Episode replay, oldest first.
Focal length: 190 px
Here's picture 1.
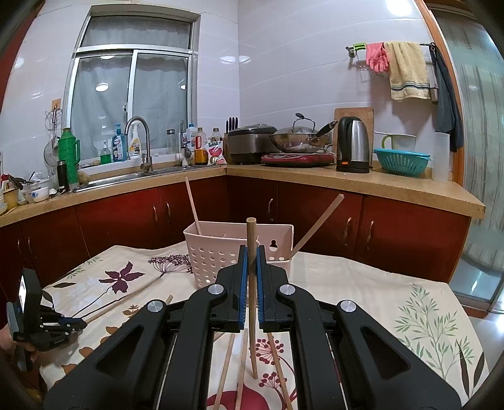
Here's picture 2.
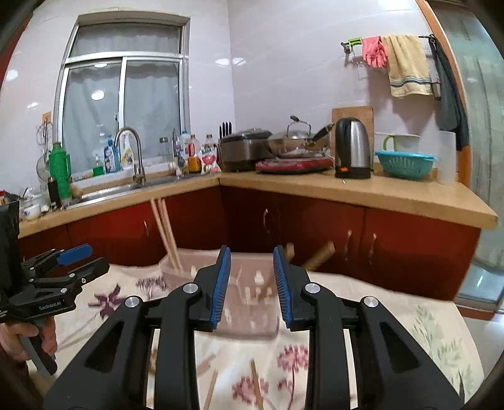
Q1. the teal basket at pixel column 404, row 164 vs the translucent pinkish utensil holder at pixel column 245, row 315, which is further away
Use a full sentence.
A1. Comparing the teal basket at pixel column 404, row 164 with the translucent pinkish utensil holder at pixel column 245, row 315, the object at greater depth is the teal basket.

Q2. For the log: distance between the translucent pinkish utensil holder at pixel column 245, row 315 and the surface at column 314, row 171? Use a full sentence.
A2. The surface at column 314, row 171 lies at a distance from the translucent pinkish utensil holder at pixel column 245, row 315 of about 73.1 cm.

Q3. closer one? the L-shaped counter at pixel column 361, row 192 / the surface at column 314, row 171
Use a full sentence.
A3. Between the L-shaped counter at pixel column 361, row 192 and the surface at column 314, row 171, the one more in the foreground is the L-shaped counter at pixel column 361, row 192.

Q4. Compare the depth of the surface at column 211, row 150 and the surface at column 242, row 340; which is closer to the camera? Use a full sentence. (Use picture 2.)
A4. Of the surface at column 211, row 150 and the surface at column 242, row 340, nearest the camera position is the surface at column 242, row 340.

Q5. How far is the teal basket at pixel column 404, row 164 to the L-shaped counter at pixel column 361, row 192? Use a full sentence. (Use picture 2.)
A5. The straight-line distance between the teal basket at pixel column 404, row 164 and the L-shaped counter at pixel column 361, row 192 is 32.4 cm.

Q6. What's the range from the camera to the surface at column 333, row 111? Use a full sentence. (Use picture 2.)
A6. From where the picture was taken, the surface at column 333, row 111 is about 97.0 cm away.

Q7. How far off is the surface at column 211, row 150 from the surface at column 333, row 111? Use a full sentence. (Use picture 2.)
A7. The direct distance between the surface at column 333, row 111 and the surface at column 211, row 150 works out to 81.9 cm.

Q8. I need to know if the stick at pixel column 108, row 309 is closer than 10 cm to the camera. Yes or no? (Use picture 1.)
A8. No

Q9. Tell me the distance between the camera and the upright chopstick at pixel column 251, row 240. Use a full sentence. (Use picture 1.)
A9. The distance between the lens and the upright chopstick at pixel column 251, row 240 is 11.1 cm.

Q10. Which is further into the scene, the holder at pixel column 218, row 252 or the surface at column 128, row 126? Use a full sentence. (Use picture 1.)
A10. Out of the holder at pixel column 218, row 252 and the surface at column 128, row 126, the one further from the camera is the surface at column 128, row 126.

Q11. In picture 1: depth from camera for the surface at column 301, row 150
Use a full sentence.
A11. The z-distance from the camera to the surface at column 301, row 150 is 92.3 cm.

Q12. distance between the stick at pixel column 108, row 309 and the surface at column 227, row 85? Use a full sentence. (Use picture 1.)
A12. Measured point to point, the stick at pixel column 108, row 309 and the surface at column 227, row 85 are 183.0 cm apart.

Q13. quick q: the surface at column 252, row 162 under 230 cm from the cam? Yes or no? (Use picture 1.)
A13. Yes

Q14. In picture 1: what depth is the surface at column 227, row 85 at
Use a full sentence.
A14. Looking through the camera, the surface at column 227, row 85 is about 154.9 cm away.

